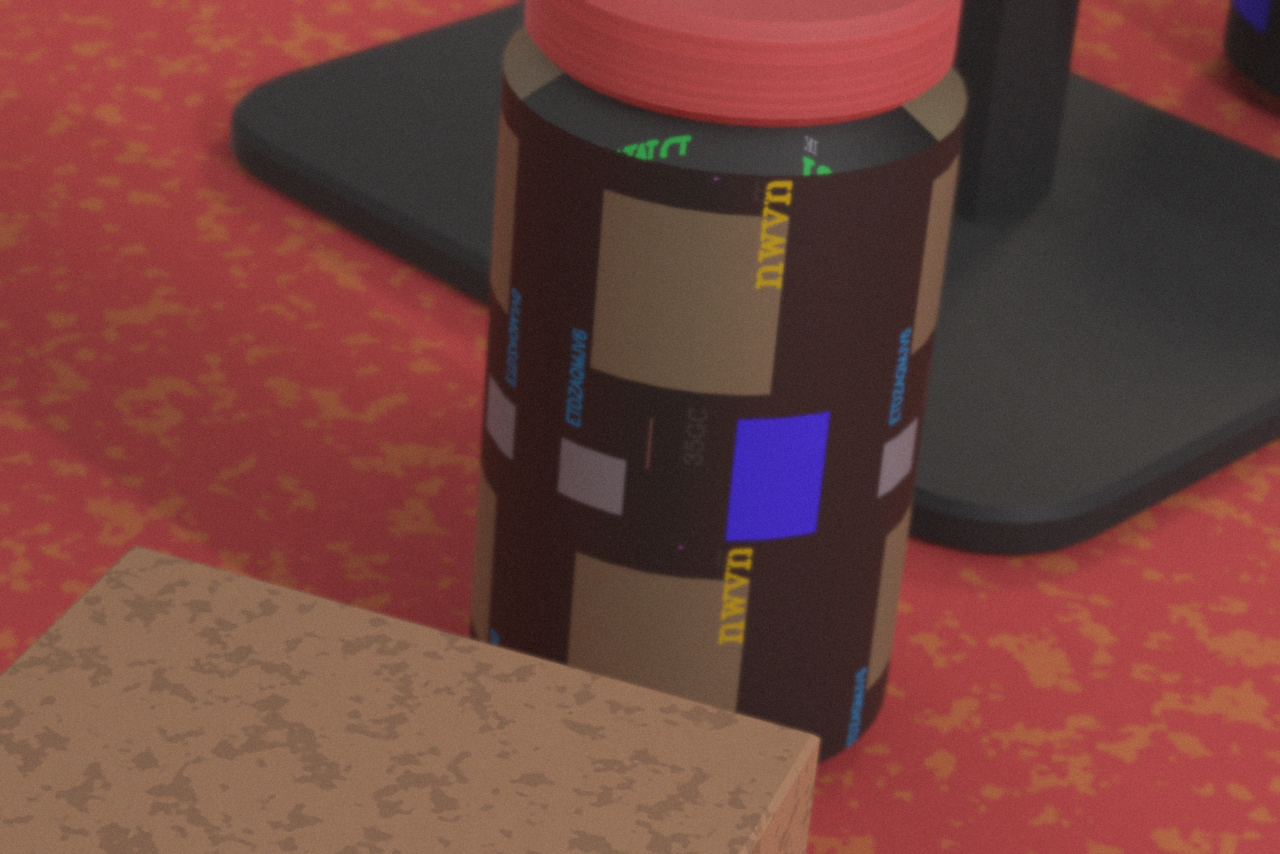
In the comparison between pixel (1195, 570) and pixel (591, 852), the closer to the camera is pixel (591, 852).
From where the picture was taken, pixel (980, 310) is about 614 mm away.
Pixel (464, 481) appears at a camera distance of 565 mm.
